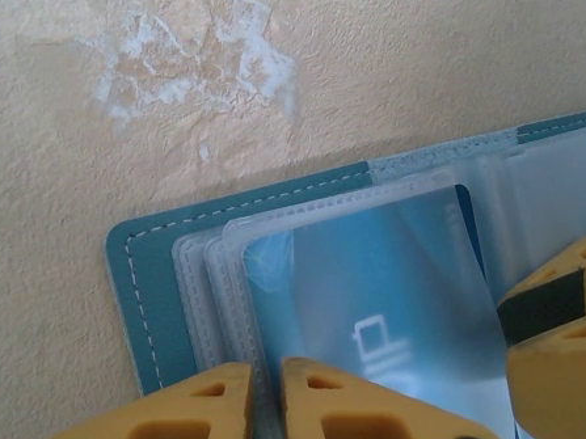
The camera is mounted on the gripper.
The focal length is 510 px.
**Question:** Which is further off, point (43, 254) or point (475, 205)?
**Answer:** Point (475, 205)

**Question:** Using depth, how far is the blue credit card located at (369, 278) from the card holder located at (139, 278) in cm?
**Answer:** 4.6 centimeters

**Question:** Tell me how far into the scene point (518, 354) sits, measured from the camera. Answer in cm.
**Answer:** 9.4 centimeters

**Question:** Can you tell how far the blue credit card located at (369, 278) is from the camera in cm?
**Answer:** 10.7 centimeters

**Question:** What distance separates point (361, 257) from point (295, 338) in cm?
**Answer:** 2.1 centimeters

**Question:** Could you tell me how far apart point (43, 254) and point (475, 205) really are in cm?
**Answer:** 9.2 centimeters

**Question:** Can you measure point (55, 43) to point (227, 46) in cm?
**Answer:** 3.3 centimeters

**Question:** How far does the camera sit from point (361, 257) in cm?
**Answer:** 10.6 centimeters

